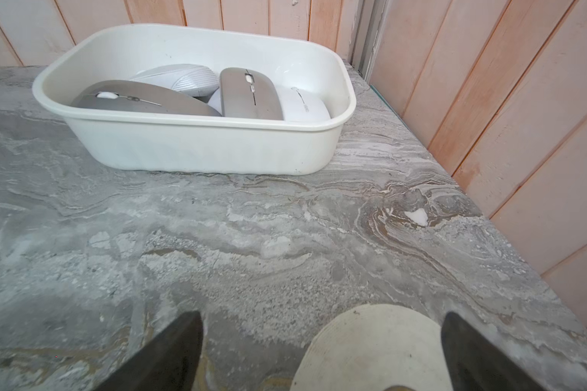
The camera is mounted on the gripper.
**how far forward along the gripper's axis is the white mouse near column 189, row 78 relative to the finger tips**
0.219 metres.

**The white mouse near column 189, row 78 sideways from the fingers: how far?**
Left by 0.140 metres.

**Where does the white mouse near column 189, row 78 lie vertically with respect to the gripper's line of approach, according to the wrist camera?**
Up by 0.056 metres.

**how far up or down should you move the gripper, in its own frame, to line up on the grey mouse near column 113, row 94?**
Up by 0.054 metres.

**Need to know: does aligning with the grey mouse near column 113, row 94 require a leftward move of the jaws?**
Yes.

**How far forward until the jaws are level with the grey mouse near column 113, row 94?**
0.144 metres.

